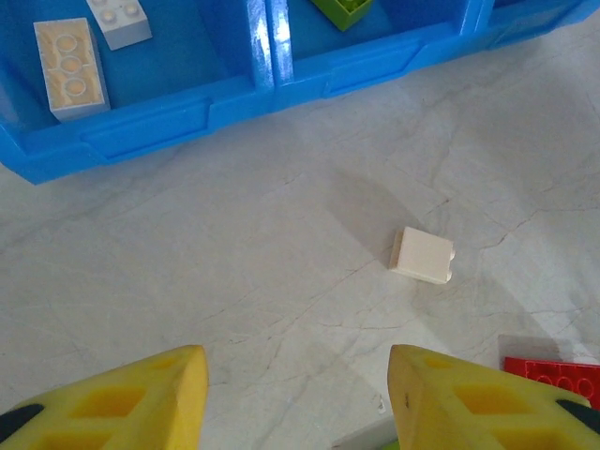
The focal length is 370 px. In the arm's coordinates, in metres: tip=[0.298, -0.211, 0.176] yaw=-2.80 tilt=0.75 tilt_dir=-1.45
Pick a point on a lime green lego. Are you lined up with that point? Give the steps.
Lime green lego: at (344, 13)
Going straight down, the gripper lands at: (250, 344)
Error right in the image ~ 0.065 m
Error up in the image ~ 0.243 m
Image right, in the arm's axes = (cos(yaw), sin(yaw)) = (cos(-2.80), sin(-2.80)) = (-0.942, -0.335)
Image up, in the arm's axes = (-sin(yaw), cos(yaw)) = (0.335, -0.942)
Move = error right * image right + error up * image up = 0.065 * (-0.942, -0.335) + 0.243 * (0.335, -0.942) = (0.020, -0.251) m
Goal = tip + move = (0.298, -0.211) + (0.020, -0.251) = (0.318, -0.462) m
Length of the move = sqrt(0.020**2 + (-0.251)**2) = 0.252 m
Lined up (within 0.02 m)? 0.252 >= 0.02, so no
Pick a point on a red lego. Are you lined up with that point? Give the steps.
Red lego: at (579, 379)
Going straight down, the gripper lands at: (250, 344)
Error right in the image ~ 0.227 m
Error up in the image ~ -0.028 m
Image right, in the arm's axes = (cos(yaw), sin(yaw)) = (cos(-2.80), sin(-2.80)) = (-0.942, -0.335)
Image up, in the arm's axes = (-sin(yaw), cos(yaw)) = (0.335, -0.942)
Move = error right * image right + error up * image up = 0.227 * (-0.942, -0.335) + (-0.028) * (0.335, -0.942) = (-0.223, -0.050) m
Goal = tip + move = (0.298, -0.211) + (-0.223, -0.050) = (0.075, -0.261) m
Length of the move = sqrt((-0.223)**2 + (-0.050)**2) = 0.229 m
Lined up (within 0.02 m)? 0.229 >= 0.02, so no
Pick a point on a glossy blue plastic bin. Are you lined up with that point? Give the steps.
Glossy blue plastic bin: at (221, 63)
Going straight down, the gripper lands at: (250, 344)
Error right in the image ~ -0.026 m
Error up in the image ~ 0.200 m
Image right, in the arm's axes = (cos(yaw), sin(yaw)) = (cos(-2.80), sin(-2.80)) = (-0.942, -0.335)
Image up, in the arm's axes = (-sin(yaw), cos(yaw)) = (0.335, -0.942)
Move = error right * image right + error up * image up = -0.026 * (-0.942, -0.335) + 0.200 * (0.335, -0.942) = (0.091, -0.180) m
Goal = tip + move = (0.298, -0.211) + (0.091, -0.180) = (0.389, -0.391) m
Length of the move = sqrt(0.091**2 + (-0.180)**2) = 0.202 m
Lined up (within 0.02 m)? 0.202 >= 0.02, so no
